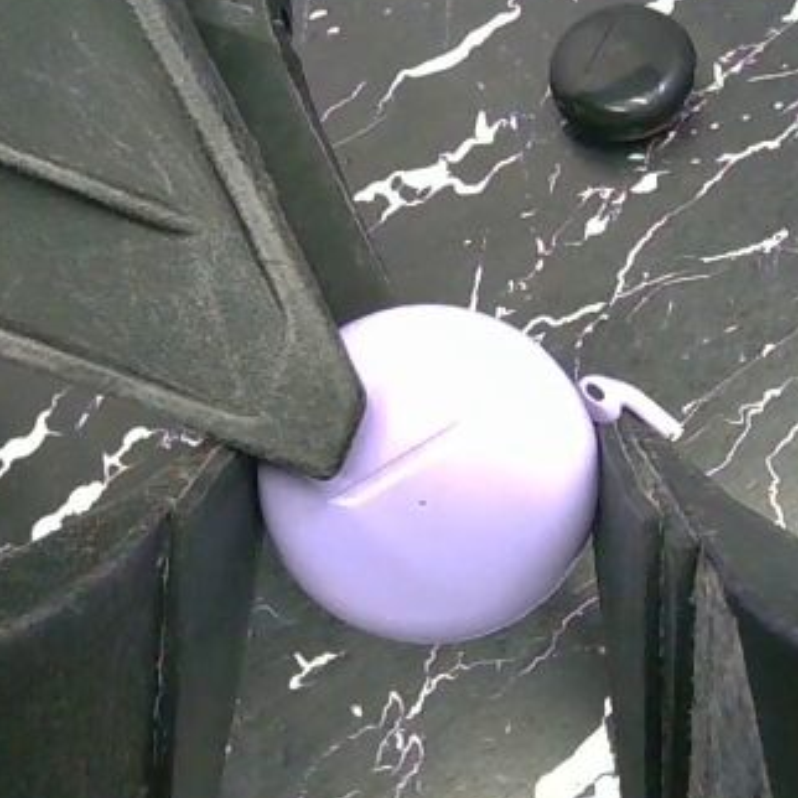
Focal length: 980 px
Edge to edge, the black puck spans 4.6 centimetres.
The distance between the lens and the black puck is 31.9 centimetres.
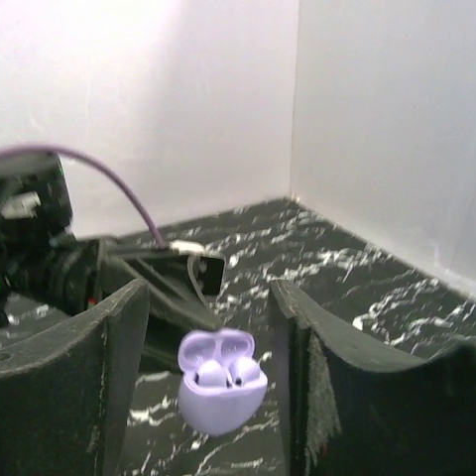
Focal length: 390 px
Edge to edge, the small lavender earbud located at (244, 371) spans 1.6 centimetres.
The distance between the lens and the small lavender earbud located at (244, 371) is 20.3 centimetres.
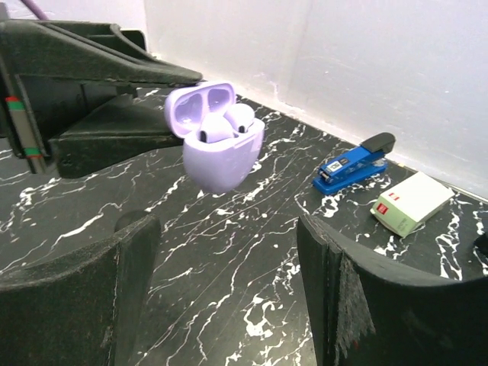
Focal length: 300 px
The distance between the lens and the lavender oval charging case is 12.9 centimetres.
